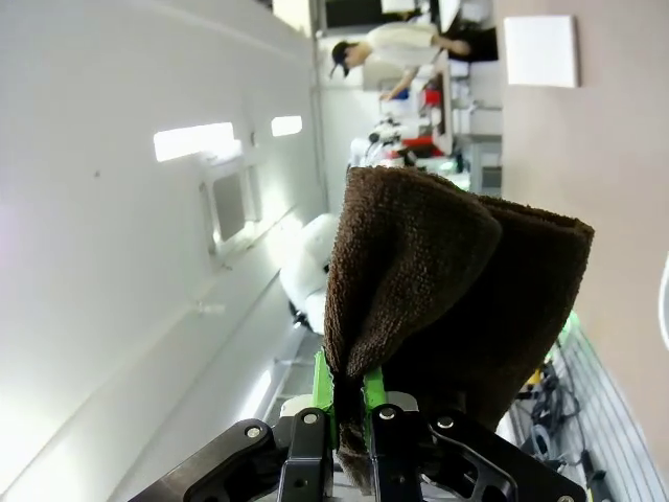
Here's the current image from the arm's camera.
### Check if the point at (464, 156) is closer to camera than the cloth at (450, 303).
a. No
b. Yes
a. No

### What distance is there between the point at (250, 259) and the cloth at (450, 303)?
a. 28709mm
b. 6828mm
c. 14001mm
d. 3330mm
d. 3330mm

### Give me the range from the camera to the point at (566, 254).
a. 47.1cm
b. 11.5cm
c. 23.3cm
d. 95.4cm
b. 11.5cm

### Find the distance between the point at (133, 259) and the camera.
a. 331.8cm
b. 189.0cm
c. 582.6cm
b. 189.0cm

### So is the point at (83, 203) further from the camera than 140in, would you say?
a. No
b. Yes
a. No

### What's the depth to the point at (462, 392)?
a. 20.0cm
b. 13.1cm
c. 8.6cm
b. 13.1cm

